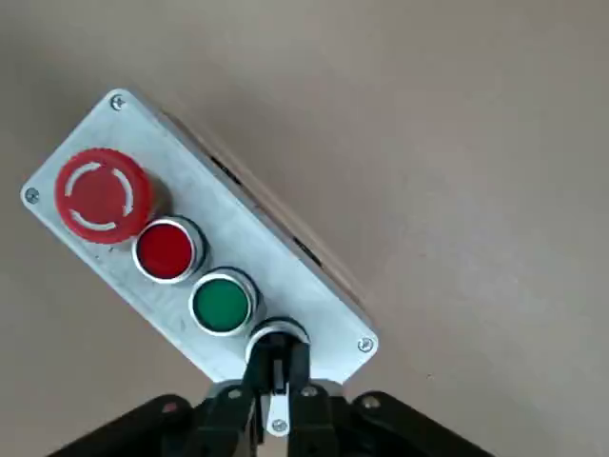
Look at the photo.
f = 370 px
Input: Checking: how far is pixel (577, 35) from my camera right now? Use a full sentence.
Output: The camera is separated from pixel (577, 35) by 21.1 centimeters.
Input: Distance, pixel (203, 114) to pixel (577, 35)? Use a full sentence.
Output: Pixel (577, 35) lies at a distance from pixel (203, 114) of about 22.2 centimeters.
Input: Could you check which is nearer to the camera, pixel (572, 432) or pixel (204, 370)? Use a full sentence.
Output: Of pixel (572, 432) and pixel (204, 370), the shallower in depth is pixel (204, 370).
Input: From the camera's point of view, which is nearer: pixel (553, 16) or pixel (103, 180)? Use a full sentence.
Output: Of pixel (553, 16) and pixel (103, 180), the shallower in depth is pixel (103, 180).
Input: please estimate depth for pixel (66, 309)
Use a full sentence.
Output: The camera sees pixel (66, 309) at a depth of 24.3 centimeters.
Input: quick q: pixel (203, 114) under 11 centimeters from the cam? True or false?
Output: False.
